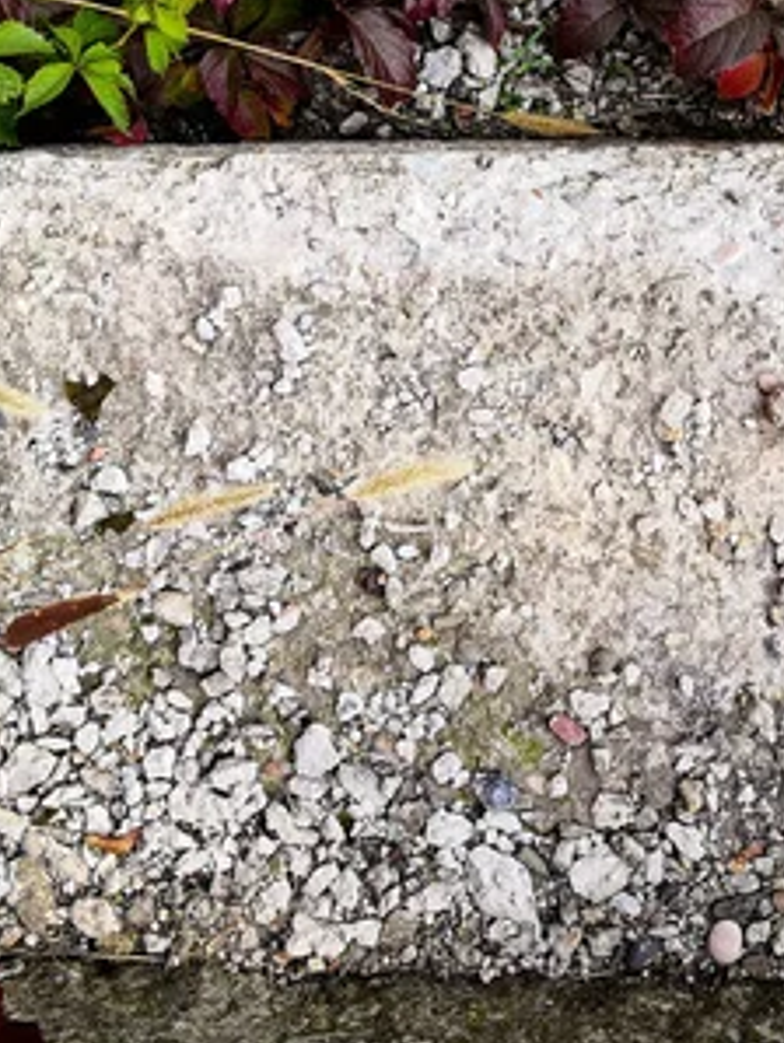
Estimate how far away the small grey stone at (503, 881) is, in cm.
65.0
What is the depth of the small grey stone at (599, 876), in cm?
65.0
